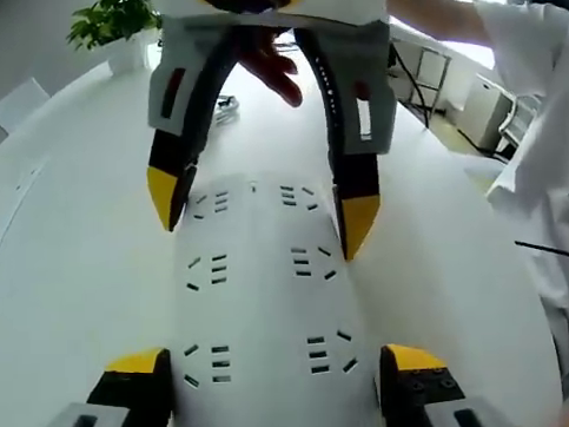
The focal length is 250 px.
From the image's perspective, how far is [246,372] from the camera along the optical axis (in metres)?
0.081

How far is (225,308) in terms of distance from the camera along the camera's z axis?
100 mm

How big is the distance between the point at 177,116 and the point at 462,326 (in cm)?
21.0

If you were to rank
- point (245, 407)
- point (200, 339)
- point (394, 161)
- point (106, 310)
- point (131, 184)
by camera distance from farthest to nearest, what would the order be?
point (394, 161), point (131, 184), point (106, 310), point (200, 339), point (245, 407)

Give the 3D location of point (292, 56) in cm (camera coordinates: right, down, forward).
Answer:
(2.7, -41.1, 55.6)

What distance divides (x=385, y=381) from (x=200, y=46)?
162mm

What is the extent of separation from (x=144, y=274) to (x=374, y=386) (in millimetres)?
148

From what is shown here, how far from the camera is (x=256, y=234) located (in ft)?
0.415

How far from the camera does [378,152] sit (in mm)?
112

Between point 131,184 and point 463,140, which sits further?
point 463,140

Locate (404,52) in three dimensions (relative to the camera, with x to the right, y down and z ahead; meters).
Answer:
(1.189, -1.603, 1.863)

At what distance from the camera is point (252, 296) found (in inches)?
4.06

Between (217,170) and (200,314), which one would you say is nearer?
(200,314)

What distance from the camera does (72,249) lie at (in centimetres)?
14.9

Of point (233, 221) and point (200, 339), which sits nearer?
point (200, 339)

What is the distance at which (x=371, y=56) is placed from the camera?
0.088 m

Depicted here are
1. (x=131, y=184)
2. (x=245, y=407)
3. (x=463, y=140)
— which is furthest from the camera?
(x=463, y=140)

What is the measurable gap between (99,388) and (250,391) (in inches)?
2.29

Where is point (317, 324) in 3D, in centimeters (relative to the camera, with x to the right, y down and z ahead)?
(1.5, 4.7, 9.8)

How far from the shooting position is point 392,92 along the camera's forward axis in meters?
0.097

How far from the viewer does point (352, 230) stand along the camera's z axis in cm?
13.2

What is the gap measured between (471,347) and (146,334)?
20.5 centimetres

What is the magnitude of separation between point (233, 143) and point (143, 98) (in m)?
0.273
